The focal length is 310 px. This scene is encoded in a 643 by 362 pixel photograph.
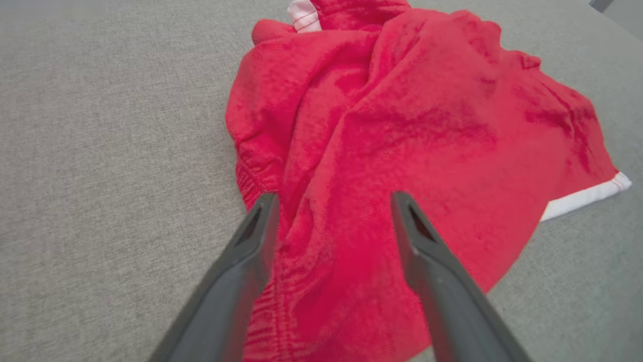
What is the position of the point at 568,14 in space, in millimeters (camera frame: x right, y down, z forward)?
(351, -238, 399)

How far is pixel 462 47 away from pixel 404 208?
0.473 feet

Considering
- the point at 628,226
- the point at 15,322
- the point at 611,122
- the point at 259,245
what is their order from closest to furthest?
the point at 259,245
the point at 15,322
the point at 628,226
the point at 611,122

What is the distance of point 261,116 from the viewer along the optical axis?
0.168 meters

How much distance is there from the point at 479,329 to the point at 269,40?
17.0 centimetres

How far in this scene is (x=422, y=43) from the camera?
17.2cm

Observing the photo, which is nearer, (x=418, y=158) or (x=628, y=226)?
(x=418, y=158)

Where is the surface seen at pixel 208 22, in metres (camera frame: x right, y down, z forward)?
(-0.098, -0.138, 0.270)

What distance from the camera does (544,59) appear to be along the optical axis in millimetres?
307

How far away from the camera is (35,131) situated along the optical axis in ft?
0.624

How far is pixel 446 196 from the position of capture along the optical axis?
18.3 centimetres

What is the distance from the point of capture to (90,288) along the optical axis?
14.9cm

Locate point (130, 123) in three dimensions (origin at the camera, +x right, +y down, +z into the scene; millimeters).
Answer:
(-121, -37, 200)

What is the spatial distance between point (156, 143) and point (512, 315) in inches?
9.29

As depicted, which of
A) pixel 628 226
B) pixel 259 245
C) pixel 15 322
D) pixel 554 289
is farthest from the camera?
pixel 628 226

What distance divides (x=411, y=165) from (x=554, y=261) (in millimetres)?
118

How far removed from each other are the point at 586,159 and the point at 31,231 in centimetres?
36.2

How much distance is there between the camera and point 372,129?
16.7 cm

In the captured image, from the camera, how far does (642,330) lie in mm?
181

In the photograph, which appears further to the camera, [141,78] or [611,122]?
[611,122]

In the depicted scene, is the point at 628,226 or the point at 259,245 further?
the point at 628,226

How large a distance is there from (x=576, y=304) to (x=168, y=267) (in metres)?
0.243

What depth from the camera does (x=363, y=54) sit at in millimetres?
191
